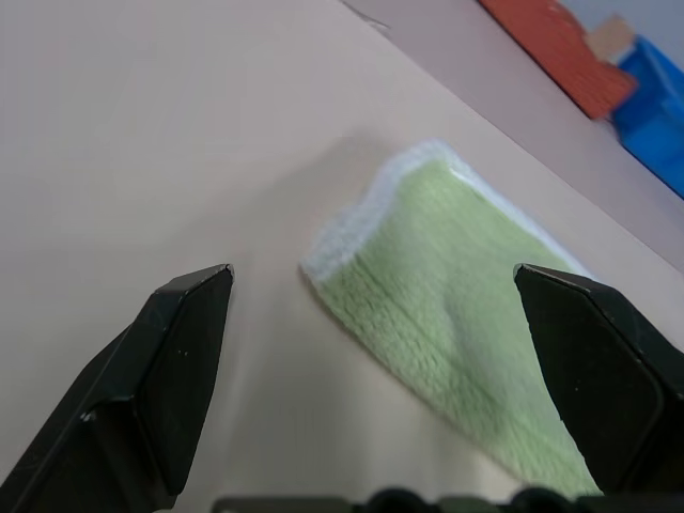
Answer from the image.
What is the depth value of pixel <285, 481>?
~0.102 m.
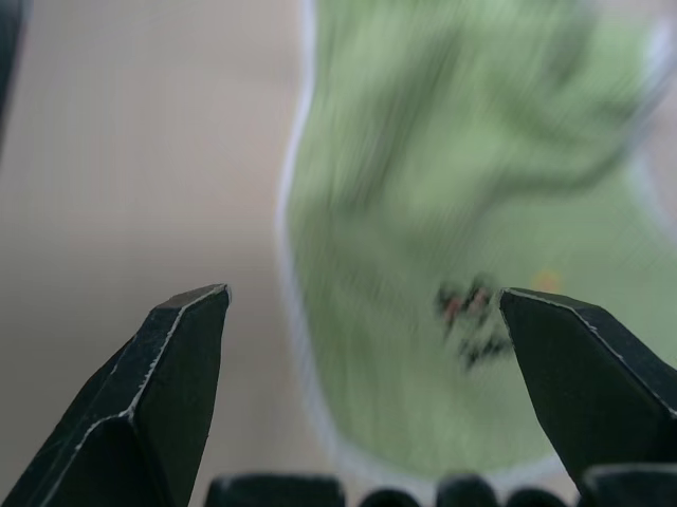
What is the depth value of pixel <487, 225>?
~0.199 m.
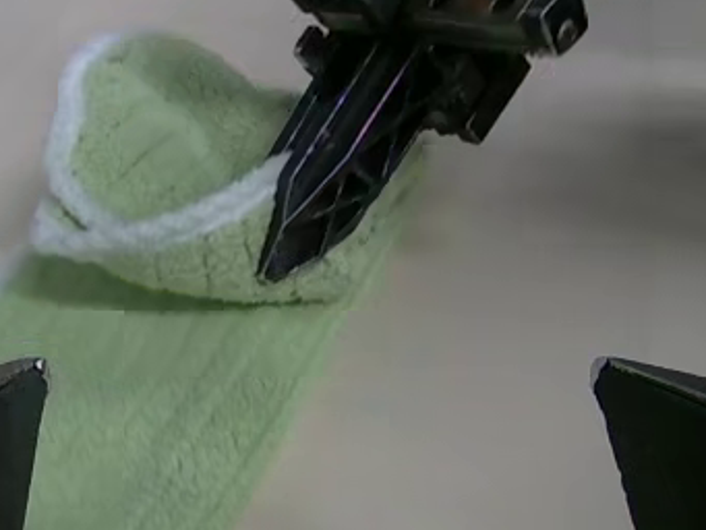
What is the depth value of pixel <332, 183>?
~0.237 m.
